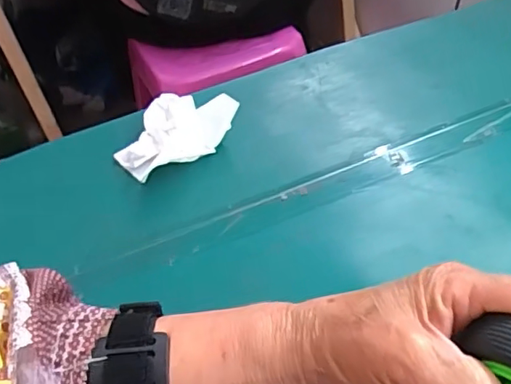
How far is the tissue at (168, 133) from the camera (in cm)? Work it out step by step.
Endpoints: (114, 159), (239, 104)
Actual size ≈ 10.9 cm
Apparent size = √((239 − 114)² + (159 − 104)²) = 137 px
Focal length ≈ 550 px
Distance = focal length × actual size / apparent size = 550 × 10.9 / 137 = 43.8 cm
